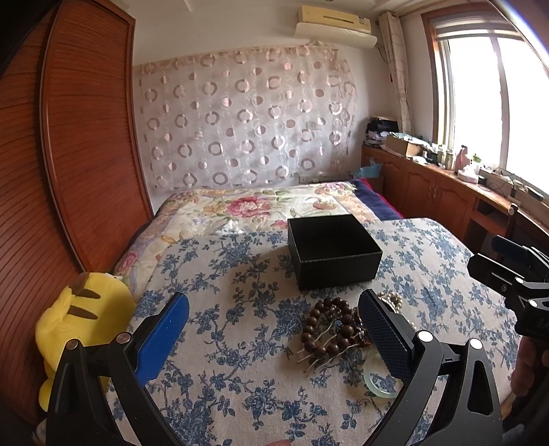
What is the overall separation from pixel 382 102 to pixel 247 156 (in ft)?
5.61

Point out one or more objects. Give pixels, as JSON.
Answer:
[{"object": "reddish wooden wardrobe", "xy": [69, 172]}, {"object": "dark brown wooden bead bracelet", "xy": [326, 326]}]

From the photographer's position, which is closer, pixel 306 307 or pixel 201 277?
pixel 306 307

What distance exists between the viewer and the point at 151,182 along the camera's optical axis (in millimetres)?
2012

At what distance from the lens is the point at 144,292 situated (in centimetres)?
30.6

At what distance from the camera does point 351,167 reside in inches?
87.69

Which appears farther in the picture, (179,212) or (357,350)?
(179,212)

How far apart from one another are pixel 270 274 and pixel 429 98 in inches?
89.51

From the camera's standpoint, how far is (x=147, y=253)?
75.7cm

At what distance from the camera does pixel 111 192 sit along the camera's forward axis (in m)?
0.81

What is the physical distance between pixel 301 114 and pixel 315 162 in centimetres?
54.4

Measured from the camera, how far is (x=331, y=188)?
148.6 cm

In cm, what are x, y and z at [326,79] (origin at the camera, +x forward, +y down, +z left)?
(171.3, -160.1, -54.5)

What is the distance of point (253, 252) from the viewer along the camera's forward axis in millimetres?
397

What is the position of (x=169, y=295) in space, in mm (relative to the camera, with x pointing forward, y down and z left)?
(306, 101, 171)

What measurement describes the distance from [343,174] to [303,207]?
1.29 meters

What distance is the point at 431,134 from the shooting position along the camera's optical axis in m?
1.46

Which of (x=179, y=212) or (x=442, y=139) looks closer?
(x=179, y=212)
